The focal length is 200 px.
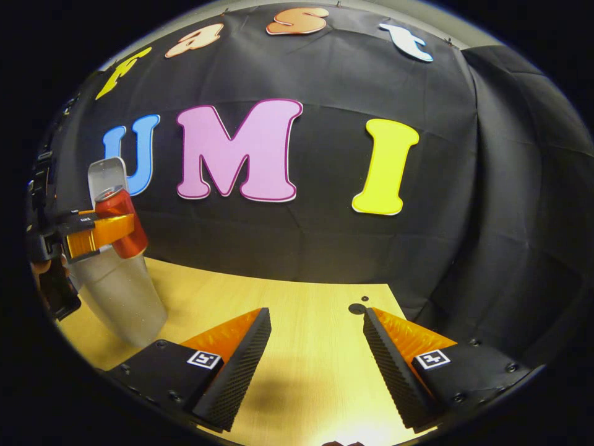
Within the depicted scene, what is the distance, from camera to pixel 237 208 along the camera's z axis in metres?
0.543

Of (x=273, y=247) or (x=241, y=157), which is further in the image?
(x=273, y=247)

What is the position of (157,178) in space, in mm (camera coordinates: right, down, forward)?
(-446, -163, 499)

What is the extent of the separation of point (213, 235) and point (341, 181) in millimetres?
428

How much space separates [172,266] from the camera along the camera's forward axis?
2.223ft

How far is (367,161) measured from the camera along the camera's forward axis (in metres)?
0.478

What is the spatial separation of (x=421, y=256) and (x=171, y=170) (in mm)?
888

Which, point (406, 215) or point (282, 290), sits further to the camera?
point (282, 290)

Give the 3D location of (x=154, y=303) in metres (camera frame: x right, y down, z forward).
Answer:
(-0.373, 0.228, 0.368)

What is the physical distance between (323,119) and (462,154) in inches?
18.91

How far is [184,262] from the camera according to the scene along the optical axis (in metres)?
0.667

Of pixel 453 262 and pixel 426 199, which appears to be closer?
pixel 426 199

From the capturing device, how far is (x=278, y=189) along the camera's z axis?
0.512 m

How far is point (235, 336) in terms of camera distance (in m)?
0.099

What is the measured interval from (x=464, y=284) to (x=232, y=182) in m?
0.875

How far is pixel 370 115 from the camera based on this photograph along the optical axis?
424 mm

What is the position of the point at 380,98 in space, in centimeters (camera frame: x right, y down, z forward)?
(21.6, -38.7, 40.2)

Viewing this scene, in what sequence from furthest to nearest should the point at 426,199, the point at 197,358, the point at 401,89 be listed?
1. the point at 426,199
2. the point at 401,89
3. the point at 197,358

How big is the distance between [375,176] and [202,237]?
0.569 metres

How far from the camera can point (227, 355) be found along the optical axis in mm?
77

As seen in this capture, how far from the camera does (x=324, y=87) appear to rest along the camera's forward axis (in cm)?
39.5

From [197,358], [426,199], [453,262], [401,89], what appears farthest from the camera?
[453,262]

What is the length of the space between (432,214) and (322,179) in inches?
15.09
